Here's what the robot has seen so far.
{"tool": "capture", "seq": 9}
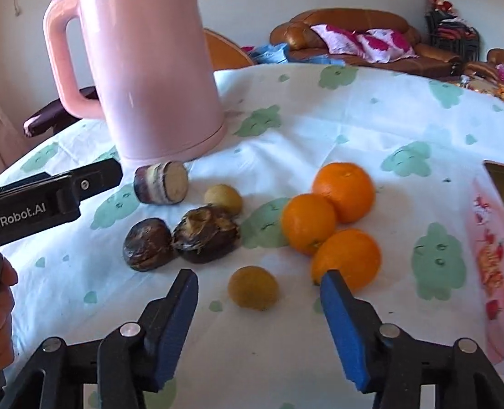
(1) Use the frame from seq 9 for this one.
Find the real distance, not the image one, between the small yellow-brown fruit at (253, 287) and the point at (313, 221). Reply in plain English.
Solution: Close to 0.053 m.
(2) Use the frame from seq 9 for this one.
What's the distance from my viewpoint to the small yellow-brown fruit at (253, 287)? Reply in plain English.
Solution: The depth is 0.147 m.
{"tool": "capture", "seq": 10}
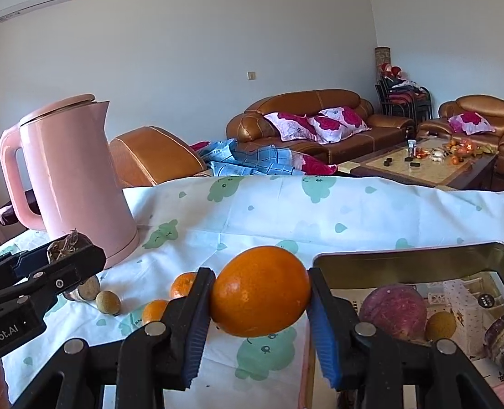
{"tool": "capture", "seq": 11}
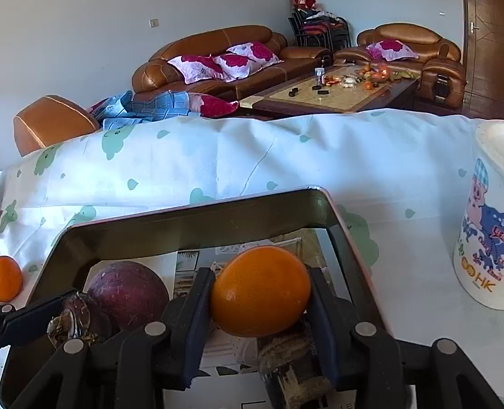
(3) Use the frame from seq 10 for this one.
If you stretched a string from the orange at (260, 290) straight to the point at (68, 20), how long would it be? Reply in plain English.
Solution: Around 2.777 m, point to point.
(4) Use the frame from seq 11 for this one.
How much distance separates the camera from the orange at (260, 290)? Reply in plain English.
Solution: Somewhere near 0.096 m.
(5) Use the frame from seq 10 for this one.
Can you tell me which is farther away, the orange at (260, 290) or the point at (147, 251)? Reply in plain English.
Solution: I'd go with the point at (147, 251).
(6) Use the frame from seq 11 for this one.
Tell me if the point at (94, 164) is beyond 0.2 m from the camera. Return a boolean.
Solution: True
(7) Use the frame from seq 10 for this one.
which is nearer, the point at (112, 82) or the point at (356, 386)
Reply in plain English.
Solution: The point at (356, 386), I think.
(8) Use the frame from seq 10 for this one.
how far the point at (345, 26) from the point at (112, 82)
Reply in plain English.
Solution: Looks like 3.212 m.
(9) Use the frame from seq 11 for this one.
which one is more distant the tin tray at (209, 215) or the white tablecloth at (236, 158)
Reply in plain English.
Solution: The white tablecloth is deeper.
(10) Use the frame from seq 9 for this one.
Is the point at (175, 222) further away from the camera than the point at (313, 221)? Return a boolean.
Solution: True
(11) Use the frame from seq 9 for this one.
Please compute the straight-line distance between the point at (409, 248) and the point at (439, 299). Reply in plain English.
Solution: Somewhere around 0.044 m.
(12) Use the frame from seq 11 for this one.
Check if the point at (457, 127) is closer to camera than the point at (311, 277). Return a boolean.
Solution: False
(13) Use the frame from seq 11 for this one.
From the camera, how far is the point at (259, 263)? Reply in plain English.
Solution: 0.102 m from the camera.
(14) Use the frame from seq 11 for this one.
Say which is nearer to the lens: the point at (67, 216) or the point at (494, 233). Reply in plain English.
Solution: The point at (494, 233) is nearer.
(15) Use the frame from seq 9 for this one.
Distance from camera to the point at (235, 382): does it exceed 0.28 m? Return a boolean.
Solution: False
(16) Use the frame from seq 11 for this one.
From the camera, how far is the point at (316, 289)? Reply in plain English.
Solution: Roughly 0.099 m.
